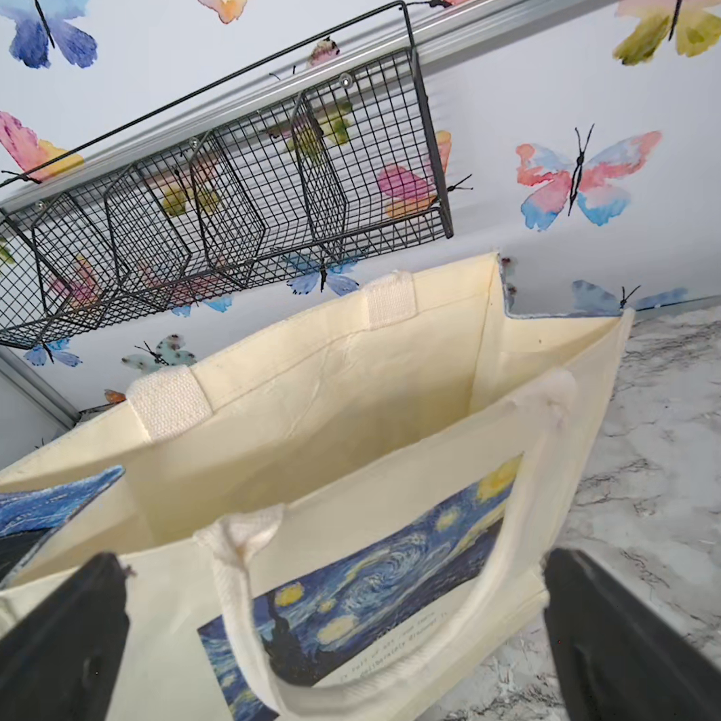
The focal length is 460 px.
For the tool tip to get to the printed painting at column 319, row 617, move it 0.2 inches left, 4.9 inches down and 2.8 inches forward.
